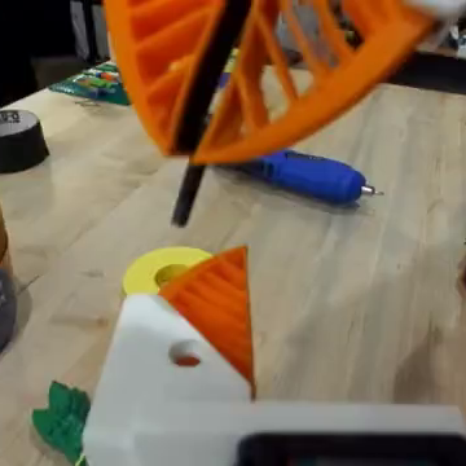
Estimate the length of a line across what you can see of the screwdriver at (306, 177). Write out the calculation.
Actual size ≈ 4.4 cm
Endpoints: (302, 193), (313, 156)
Size in pixels = √((313 - 302)² + (193 - 156)²) = 39 px
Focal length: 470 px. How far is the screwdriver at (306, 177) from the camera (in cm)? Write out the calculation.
Depth = focal length × actual size / size in pixels = 470 × 4.4 / 39 = 53.0 cm
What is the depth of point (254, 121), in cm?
12.6
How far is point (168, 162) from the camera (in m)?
0.612
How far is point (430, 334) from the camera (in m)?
0.385
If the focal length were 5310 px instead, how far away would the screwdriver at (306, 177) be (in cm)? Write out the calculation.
Depth = focal length × actual size / size in pixels = 5310 × 4.4 / 39 = 599.1 cm
